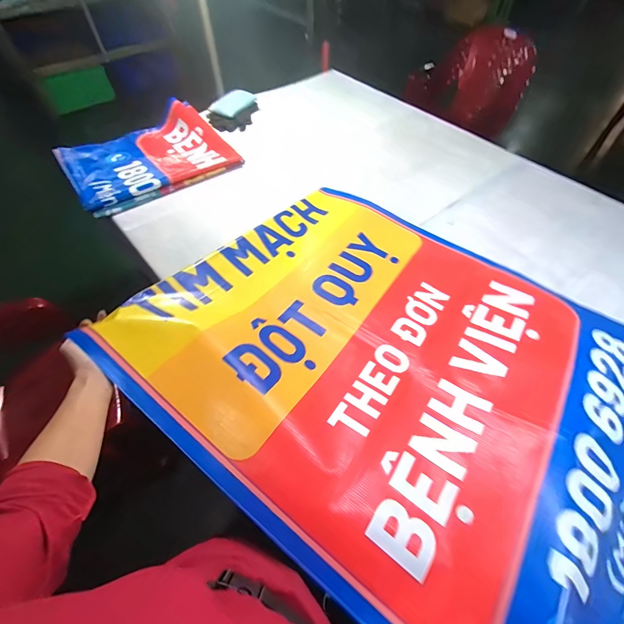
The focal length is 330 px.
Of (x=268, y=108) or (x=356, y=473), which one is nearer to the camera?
(x=356, y=473)

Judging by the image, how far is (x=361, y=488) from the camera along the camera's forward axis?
0.508 m

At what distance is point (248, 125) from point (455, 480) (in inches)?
54.81

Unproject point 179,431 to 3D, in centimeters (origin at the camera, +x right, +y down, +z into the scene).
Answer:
(-19.7, 17.7, 49.1)

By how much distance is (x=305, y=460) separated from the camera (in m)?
0.511

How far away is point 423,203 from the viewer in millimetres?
1061

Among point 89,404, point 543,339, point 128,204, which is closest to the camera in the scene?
point 89,404

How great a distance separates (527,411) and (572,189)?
0.894 m

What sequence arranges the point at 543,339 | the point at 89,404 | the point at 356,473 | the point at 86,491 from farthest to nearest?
the point at 543,339, the point at 356,473, the point at 89,404, the point at 86,491

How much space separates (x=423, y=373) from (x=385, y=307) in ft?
0.552

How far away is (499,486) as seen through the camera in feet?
1.694

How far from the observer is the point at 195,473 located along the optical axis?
1364mm

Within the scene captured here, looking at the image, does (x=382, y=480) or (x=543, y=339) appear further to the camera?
(x=543, y=339)

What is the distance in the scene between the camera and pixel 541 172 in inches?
44.13

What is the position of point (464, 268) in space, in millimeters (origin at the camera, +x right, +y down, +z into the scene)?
(379, -109, 824)

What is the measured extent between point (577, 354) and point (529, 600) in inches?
17.35

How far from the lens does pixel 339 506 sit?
0.484 meters

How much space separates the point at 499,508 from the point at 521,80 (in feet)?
6.637

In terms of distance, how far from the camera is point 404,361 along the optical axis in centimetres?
66.5

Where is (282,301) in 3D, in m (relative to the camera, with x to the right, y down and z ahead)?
(-0.063, -0.022, 0.720)

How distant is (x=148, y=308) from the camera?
60.5 cm

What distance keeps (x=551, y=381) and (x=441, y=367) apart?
189mm

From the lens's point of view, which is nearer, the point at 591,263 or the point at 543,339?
the point at 543,339
